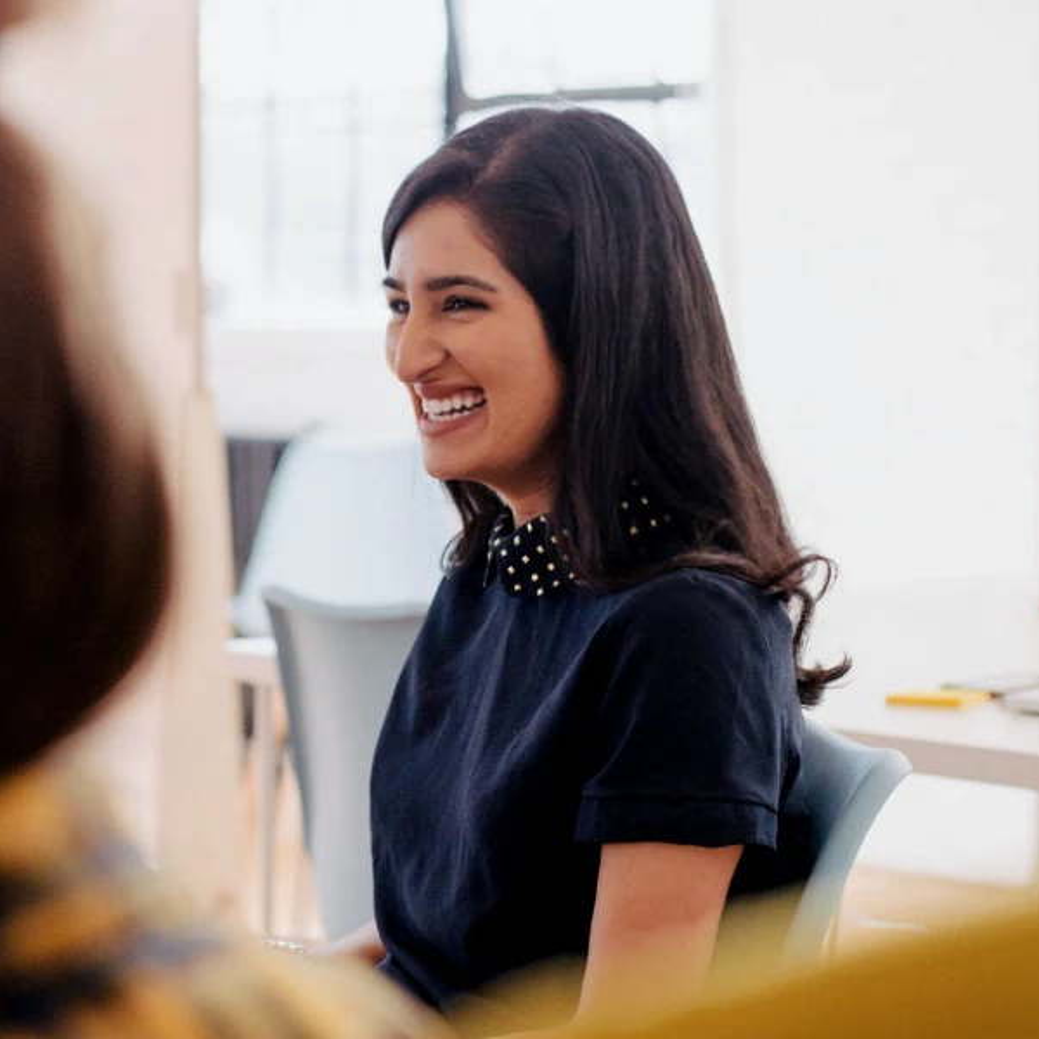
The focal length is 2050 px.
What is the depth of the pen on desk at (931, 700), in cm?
231.2
